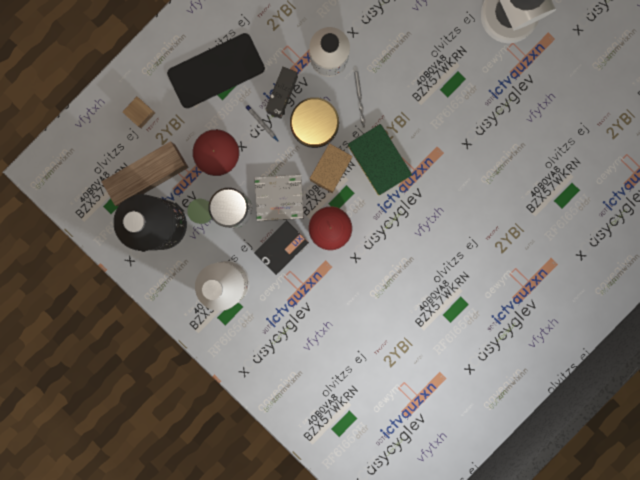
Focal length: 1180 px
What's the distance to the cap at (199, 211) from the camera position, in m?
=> It's roughly 2.02 m from the lens.
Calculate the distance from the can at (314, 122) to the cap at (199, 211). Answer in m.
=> Looks like 0.25 m.
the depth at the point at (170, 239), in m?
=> Estimated at 1.89 m.
